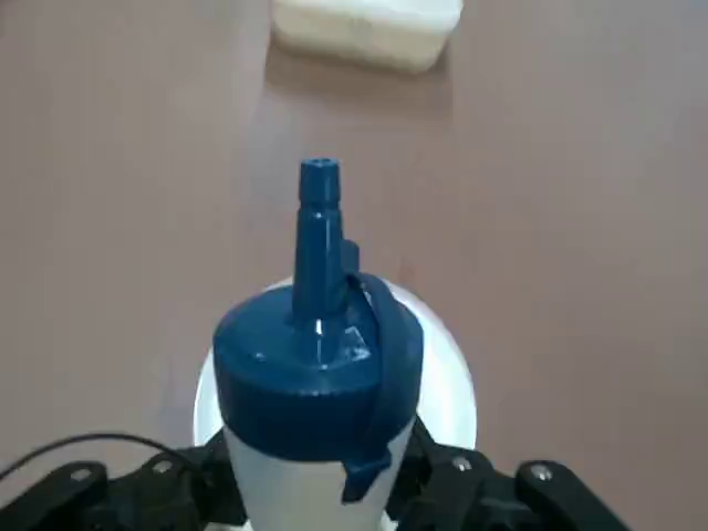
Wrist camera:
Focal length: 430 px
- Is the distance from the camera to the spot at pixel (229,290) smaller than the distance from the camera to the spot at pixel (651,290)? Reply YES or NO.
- YES.
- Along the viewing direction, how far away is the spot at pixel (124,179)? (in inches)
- 13.7 inches.
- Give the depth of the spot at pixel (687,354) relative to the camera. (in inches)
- 14.6 inches.
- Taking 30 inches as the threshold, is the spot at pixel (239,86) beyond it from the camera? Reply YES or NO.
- NO.
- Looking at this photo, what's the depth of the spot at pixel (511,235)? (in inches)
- 15.6 inches.
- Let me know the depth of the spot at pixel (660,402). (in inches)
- 13.6 inches.
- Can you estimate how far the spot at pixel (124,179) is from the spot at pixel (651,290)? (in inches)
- 18.8 inches.
